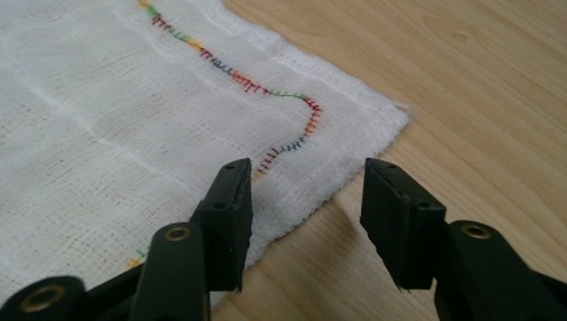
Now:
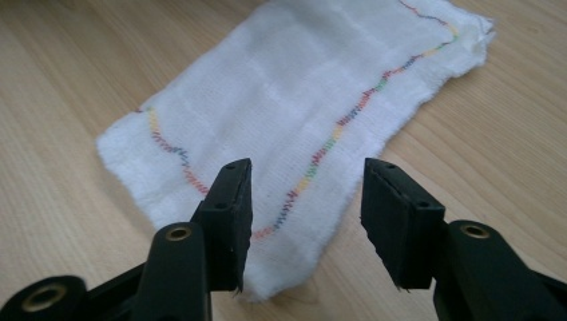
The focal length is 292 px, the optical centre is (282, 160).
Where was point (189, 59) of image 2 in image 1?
out of view
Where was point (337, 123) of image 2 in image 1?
hidden
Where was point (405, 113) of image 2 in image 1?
hidden
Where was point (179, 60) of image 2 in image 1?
out of view
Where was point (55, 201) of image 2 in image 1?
out of view
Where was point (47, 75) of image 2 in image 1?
out of view
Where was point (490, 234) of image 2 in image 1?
on the gripper
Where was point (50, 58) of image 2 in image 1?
out of view
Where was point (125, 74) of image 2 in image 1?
out of view
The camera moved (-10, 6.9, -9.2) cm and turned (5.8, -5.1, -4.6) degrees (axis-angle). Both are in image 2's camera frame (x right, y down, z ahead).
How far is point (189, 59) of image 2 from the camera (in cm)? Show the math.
In image 1: out of view, so can't triangulate
Depth by eye ≈ 20.3 cm
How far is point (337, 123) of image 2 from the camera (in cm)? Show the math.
In image 1: hidden, so can't triangulate
Depth by eye ≈ 18.8 cm
